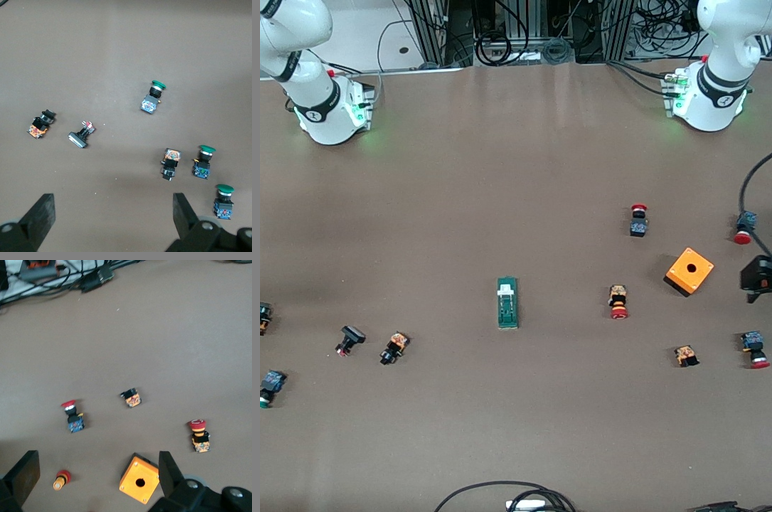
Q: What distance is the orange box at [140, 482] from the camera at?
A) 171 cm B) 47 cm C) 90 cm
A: B
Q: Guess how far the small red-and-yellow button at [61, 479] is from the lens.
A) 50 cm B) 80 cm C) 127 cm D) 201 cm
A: A
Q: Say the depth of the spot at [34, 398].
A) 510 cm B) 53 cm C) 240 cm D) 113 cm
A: B
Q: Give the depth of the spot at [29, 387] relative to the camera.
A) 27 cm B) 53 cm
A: B
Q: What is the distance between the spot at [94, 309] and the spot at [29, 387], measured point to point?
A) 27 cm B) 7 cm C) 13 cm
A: A
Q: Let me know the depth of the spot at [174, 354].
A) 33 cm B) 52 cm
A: B
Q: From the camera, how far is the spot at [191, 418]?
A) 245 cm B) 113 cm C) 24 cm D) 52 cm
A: D
